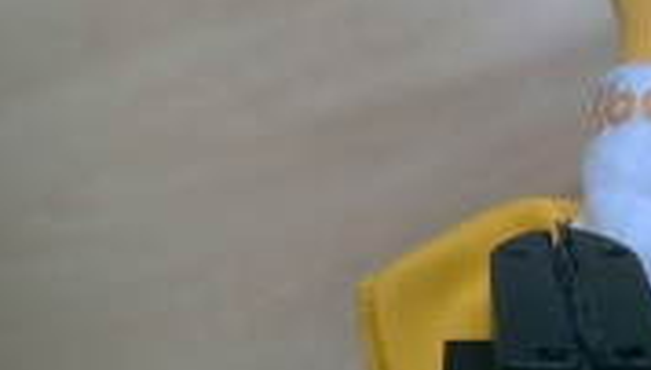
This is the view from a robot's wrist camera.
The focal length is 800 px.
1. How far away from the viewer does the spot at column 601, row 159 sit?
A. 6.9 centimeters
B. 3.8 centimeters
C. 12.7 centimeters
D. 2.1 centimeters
C
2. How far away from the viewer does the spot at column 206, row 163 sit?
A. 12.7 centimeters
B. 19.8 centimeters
B
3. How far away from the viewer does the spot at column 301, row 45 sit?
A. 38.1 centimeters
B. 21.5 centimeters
B
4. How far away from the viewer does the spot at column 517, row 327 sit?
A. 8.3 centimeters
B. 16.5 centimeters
A
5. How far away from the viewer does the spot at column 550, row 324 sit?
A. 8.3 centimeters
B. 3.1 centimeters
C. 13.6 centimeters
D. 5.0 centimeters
A
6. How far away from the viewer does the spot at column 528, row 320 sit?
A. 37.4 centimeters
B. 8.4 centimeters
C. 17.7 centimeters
B
